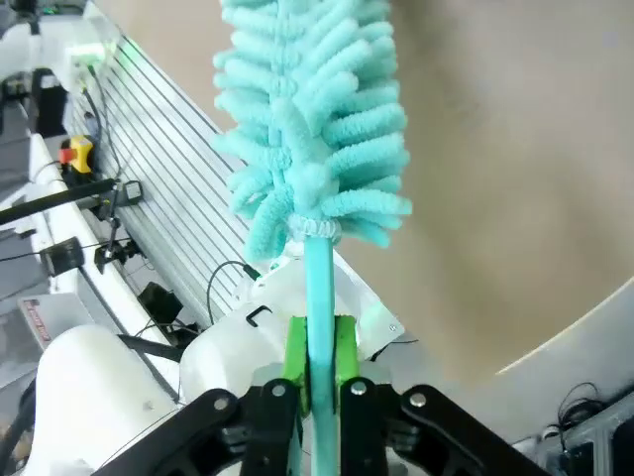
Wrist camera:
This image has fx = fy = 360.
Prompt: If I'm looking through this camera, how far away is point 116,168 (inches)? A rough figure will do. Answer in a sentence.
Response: I'd estimate 30 inches.

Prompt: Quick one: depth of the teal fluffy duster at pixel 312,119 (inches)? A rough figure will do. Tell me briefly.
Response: 4 inches from the camera.

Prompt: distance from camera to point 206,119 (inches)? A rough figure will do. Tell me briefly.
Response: 23 inches or so.

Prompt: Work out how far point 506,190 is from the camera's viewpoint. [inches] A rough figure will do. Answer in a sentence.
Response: The depth is 10 inches.

